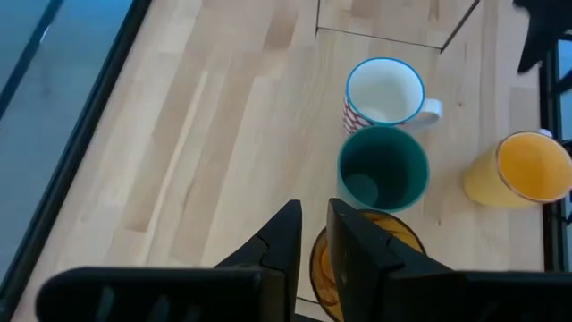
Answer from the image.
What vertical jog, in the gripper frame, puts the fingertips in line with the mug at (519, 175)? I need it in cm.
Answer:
down by 8.8 cm
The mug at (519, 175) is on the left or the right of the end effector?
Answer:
right
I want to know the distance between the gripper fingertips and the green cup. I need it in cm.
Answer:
approximately 26.1 cm
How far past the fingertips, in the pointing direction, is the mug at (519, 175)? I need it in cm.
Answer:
approximately 25.3 cm
